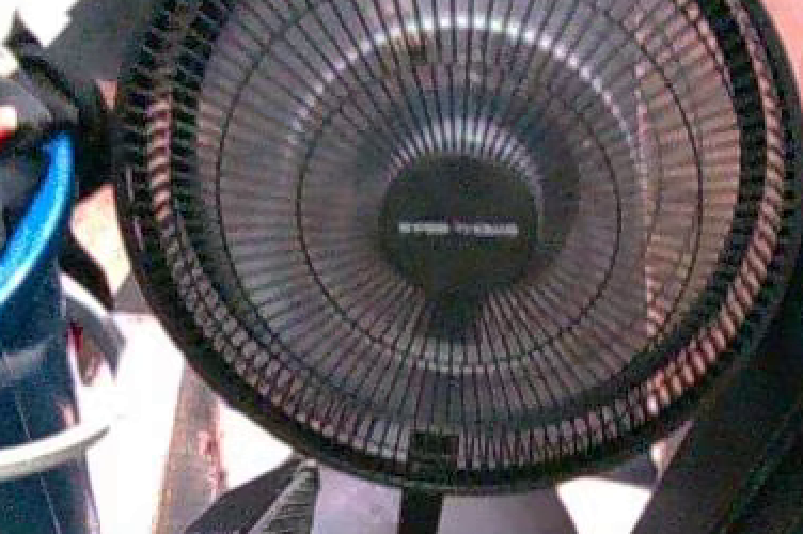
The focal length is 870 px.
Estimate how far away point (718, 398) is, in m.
0.52
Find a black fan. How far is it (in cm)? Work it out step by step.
Location: (462, 156)
Opposite edges: (200, 370), (801, 148)
Size in the image = √((801 - 200)² + (370 - 148)²) = 641 px
True size ≈ 33.2 cm
Depth = focal length × true size / size in the image = 870 × 33.2 / 641 = 45.1 cm
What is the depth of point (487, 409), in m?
0.51
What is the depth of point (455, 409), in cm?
51.2
